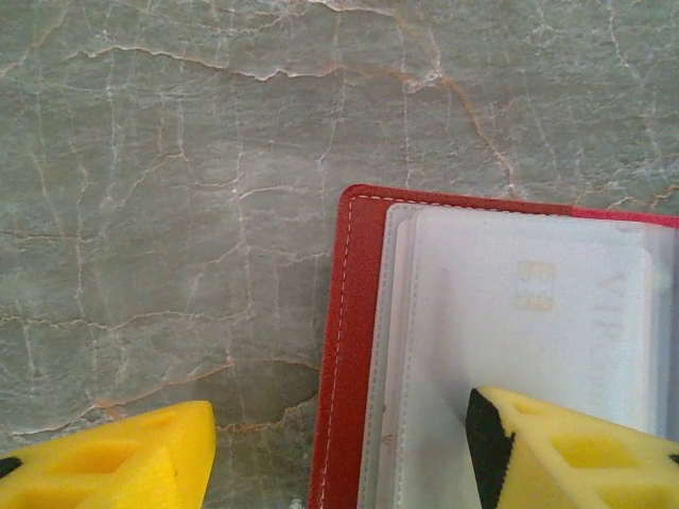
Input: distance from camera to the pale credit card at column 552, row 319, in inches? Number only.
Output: 3.8
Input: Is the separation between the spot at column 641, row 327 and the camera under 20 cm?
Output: yep
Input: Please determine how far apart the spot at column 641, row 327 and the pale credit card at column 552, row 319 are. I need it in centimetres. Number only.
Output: 2.1
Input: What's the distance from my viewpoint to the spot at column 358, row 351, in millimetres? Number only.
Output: 106
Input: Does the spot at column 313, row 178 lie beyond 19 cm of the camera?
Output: nope
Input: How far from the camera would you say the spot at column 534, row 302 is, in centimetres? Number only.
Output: 9.7
